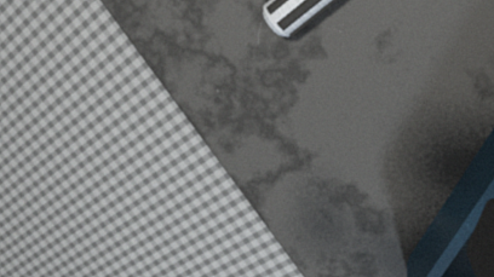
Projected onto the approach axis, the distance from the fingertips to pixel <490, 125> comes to 19 centimeters.
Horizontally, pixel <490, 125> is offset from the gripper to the right.
